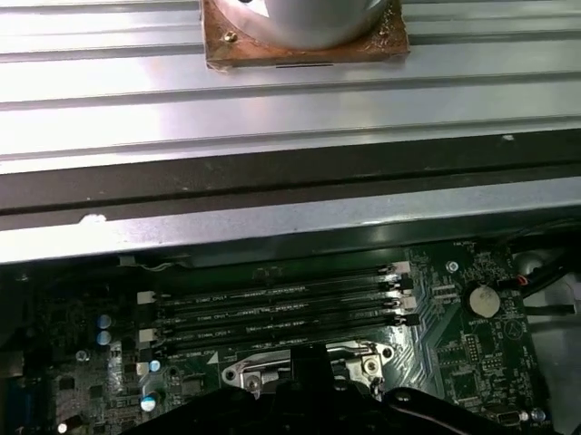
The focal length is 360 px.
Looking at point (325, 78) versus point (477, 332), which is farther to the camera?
point (325, 78)

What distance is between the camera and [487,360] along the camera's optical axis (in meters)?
0.222

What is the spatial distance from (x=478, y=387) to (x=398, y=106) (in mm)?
202

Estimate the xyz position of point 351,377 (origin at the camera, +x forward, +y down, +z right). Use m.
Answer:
(0.207, 0.090, 0.036)

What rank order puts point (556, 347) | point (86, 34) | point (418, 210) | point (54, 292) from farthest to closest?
point (86, 34)
point (556, 347)
point (54, 292)
point (418, 210)

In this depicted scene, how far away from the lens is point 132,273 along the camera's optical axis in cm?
20.9

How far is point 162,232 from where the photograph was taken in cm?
7.4

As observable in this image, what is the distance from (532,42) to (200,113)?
0.282m

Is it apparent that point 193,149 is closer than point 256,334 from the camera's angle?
No

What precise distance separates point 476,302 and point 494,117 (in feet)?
0.501

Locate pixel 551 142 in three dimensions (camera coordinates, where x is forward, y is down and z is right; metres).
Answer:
(0.085, -0.019, 0.062)

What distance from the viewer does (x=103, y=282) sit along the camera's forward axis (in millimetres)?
211

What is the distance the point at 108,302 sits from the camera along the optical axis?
210 mm

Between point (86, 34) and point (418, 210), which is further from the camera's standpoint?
point (86, 34)

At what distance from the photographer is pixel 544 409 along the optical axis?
217 millimetres

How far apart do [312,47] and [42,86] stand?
0.199 metres

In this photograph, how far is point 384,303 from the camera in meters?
0.220

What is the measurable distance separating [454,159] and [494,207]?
0.047ft

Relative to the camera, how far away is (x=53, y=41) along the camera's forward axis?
0.265 meters

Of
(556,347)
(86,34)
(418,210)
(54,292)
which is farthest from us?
(86,34)

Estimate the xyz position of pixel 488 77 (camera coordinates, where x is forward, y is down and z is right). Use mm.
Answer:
(290, -117, 163)

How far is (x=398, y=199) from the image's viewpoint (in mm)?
80

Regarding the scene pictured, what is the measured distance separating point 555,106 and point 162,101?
1.016 ft
